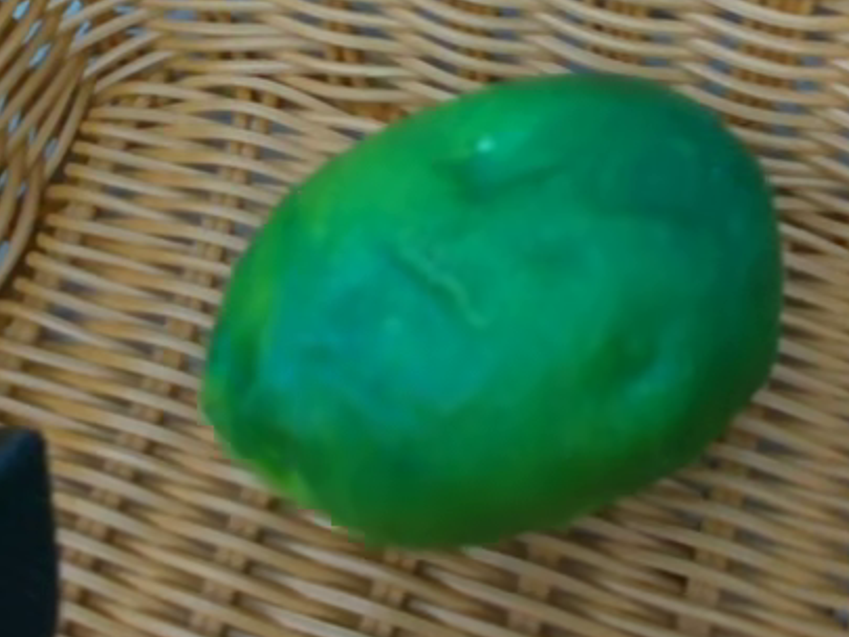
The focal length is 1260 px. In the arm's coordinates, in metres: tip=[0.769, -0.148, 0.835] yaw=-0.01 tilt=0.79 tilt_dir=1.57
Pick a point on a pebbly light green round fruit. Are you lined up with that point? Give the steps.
Pebbly light green round fruit: at (508, 313)
Spot straight below the gripper: (469, 544)
Gap right in the image ≈ 0.005 m
Gap up in the image ≈ 0.026 m
Image right, in the arm's axes = (cos(yaw), sin(yaw)) = (cos(-0.01), sin(-0.01)) = (1.000, -0.010)
Image up, in the arm's axes = (-sin(yaw), cos(yaw)) = (0.010, 1.000)
Move = gap right × image right + gap up × image up = 0.005 × (1.000, -0.010) + 0.026 × (0.010, 1.000) = (0.005, 0.026) m
New position = tip + move = (0.769, -0.148) + (0.005, 0.026) = (0.774, -0.122) m
Distance to move = √(0.005² + 0.026²) = 0.026 m
Lined up (within 0.02 m)? 0.026 ≥ 0.02, so no
